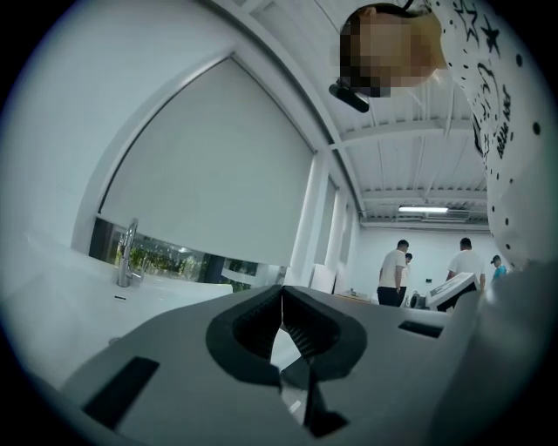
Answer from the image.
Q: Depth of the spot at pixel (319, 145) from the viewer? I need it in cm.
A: 163.2 cm
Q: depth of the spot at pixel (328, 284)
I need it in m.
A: 1.996 m
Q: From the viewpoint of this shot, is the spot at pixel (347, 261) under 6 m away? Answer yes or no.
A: yes
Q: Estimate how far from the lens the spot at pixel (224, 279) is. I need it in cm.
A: 135.8 cm
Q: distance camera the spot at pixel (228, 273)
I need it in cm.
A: 139.3 cm
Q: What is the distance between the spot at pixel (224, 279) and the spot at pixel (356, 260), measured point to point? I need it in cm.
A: 361.7 cm
